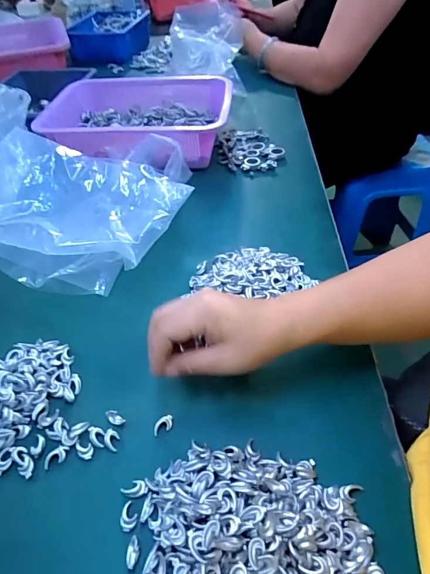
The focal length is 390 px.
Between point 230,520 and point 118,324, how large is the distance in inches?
9.56

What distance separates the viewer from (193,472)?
290 mm

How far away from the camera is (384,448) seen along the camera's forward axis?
0.32 meters

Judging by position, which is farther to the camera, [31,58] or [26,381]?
[31,58]

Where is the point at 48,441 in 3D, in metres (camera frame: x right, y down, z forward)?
(-0.142, 0.131, 0.320)

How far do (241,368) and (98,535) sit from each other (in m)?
0.16

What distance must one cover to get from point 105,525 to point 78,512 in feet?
0.08

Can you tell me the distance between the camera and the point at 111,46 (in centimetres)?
105.1

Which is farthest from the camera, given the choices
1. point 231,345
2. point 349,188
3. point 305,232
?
point 349,188

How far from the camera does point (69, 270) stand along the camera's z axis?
0.46m

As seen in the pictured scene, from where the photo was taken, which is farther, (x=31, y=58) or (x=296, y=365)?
(x=31, y=58)

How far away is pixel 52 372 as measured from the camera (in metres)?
0.37

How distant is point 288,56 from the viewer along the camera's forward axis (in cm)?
85.8

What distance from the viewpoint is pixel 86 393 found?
1.171ft

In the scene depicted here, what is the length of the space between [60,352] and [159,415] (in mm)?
126

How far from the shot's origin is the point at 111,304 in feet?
1.46

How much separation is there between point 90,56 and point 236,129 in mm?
573

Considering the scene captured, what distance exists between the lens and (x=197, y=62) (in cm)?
83.8

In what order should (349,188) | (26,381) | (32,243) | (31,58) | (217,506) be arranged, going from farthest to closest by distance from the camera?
(349,188) > (31,58) > (32,243) > (26,381) > (217,506)

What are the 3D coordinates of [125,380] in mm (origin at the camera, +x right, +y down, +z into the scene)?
(-88, 92, 374)

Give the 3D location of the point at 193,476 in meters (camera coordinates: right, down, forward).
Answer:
(-0.016, 0.143, 0.287)

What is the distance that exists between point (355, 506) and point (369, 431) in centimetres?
6.6

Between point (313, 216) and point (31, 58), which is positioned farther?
point (31, 58)
